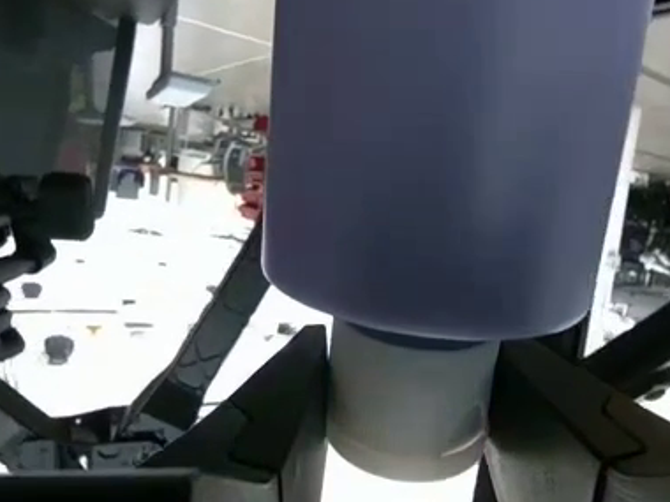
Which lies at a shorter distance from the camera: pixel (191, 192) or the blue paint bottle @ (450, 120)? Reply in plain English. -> From the camera's viewpoint, the closer of pixel (191, 192) and the blue paint bottle @ (450, 120) is the blue paint bottle @ (450, 120).
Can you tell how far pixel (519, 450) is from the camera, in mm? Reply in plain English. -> Pixel (519, 450) appears at a camera distance of 87 mm.
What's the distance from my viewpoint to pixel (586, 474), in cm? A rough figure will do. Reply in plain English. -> The z-distance from the camera to pixel (586, 474) is 7 cm.
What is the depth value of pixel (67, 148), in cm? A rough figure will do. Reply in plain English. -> Pixel (67, 148) appears at a camera distance of 159 cm.
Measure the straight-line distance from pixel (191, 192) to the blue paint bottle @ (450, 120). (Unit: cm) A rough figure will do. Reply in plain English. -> The Euclidean distance from pixel (191, 192) to the blue paint bottle @ (450, 120) measures 433 cm.
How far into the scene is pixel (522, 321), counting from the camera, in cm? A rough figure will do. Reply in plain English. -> Seen from the camera, pixel (522, 321) lies at a depth of 8 cm.
